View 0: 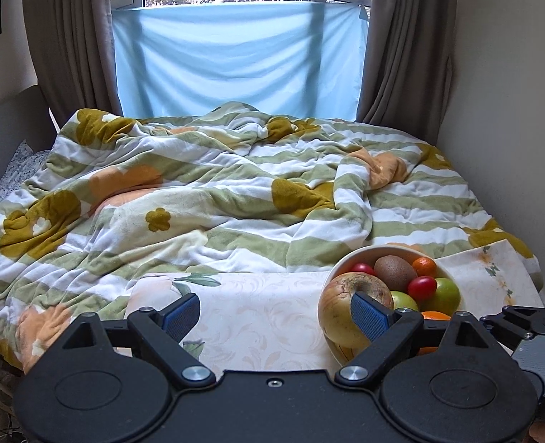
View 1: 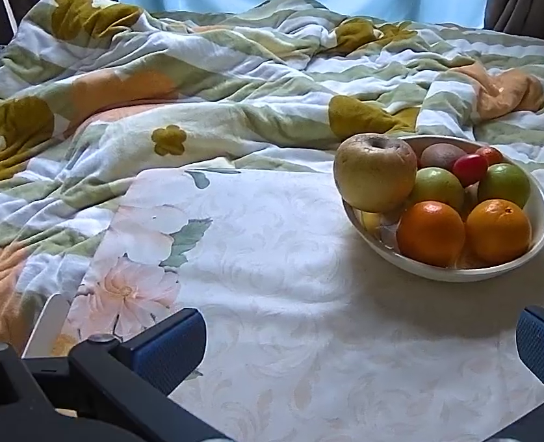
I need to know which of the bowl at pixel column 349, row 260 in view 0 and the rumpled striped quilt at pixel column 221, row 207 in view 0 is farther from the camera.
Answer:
rumpled striped quilt
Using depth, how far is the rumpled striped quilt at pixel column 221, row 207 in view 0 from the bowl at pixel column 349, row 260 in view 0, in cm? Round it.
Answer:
43
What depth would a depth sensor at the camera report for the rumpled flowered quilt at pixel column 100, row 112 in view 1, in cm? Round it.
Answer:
94
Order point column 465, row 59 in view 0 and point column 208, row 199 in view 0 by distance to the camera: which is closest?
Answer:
point column 208, row 199 in view 0
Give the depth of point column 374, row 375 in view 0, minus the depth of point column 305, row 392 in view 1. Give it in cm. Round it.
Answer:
-27
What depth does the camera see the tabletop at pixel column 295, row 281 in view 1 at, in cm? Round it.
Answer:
40
